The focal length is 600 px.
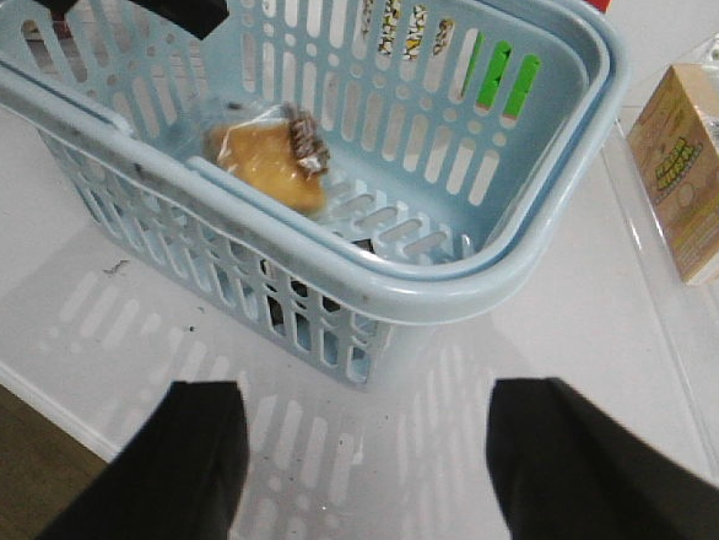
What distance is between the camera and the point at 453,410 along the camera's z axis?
0.396m

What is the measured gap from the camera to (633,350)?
1.422 feet

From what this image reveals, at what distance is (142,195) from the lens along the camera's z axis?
0.332 meters

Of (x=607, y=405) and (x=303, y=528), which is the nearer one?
(x=303, y=528)

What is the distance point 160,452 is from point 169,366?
1.059 ft

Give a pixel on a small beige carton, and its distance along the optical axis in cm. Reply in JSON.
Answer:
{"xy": [701, 166], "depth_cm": 44.1}

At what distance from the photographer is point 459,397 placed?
40.1 centimetres

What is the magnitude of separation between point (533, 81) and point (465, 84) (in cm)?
6.3

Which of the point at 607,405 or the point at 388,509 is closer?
the point at 388,509

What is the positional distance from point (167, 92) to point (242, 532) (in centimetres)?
31.1

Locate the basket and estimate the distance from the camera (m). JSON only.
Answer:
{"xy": [480, 277], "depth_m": 0.229}

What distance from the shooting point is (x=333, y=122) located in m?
0.479

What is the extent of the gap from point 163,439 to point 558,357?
0.375m

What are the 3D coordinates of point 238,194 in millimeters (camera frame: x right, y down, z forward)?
(-49, -30, 243)

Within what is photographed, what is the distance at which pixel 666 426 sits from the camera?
15.91 inches

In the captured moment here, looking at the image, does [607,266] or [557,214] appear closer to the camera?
[557,214]

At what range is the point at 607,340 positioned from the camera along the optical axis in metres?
0.436

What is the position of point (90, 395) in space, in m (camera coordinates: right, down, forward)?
(-0.168, 0.079, 0.380)

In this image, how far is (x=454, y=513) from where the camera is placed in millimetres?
362
